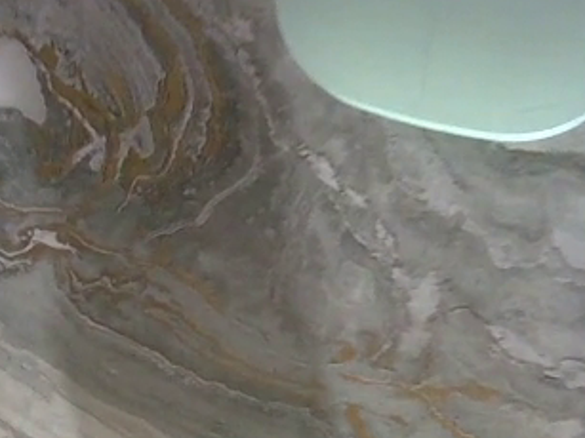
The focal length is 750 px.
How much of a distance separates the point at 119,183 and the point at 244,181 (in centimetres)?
2.9

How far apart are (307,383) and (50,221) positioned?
0.227 ft

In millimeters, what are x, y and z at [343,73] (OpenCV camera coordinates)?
(8, -24, 123)

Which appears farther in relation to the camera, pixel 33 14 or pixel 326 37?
pixel 33 14

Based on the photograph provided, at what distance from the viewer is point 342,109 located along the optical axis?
0.486 ft

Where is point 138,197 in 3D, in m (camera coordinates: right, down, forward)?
(-0.034, -0.005, 0.162)

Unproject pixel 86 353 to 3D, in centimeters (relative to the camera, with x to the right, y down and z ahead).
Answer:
(-4.7, 3.1, 16.8)

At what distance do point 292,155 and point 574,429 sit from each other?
0.076m

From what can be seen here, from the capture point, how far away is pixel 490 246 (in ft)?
0.463

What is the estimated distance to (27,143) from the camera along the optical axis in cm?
16.9

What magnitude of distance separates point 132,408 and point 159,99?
0.225 ft

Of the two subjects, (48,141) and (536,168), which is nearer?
(536,168)

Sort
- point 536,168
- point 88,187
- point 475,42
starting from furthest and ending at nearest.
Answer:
point 88,187 > point 536,168 > point 475,42

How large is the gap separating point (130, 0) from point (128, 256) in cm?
5.5

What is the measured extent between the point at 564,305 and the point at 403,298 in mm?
30

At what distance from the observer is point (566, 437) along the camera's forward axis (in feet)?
0.455

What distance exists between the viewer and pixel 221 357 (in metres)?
0.158

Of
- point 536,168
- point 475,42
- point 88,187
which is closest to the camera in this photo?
point 475,42

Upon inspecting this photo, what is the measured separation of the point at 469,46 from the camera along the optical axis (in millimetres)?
116

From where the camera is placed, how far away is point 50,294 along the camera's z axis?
17.0 cm

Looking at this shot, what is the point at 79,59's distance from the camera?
0.539 feet

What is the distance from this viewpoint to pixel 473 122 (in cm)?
11.7

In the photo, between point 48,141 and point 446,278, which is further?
point 48,141
